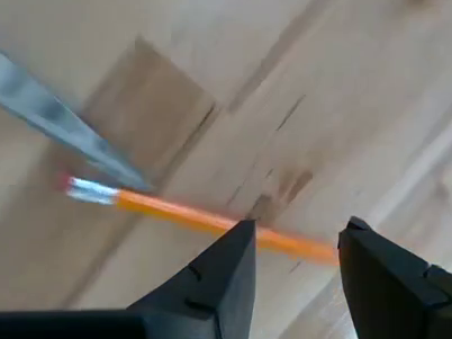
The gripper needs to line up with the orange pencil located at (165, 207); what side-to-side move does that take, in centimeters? left 5.1 cm
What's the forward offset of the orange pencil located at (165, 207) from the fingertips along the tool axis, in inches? ~1.4 in
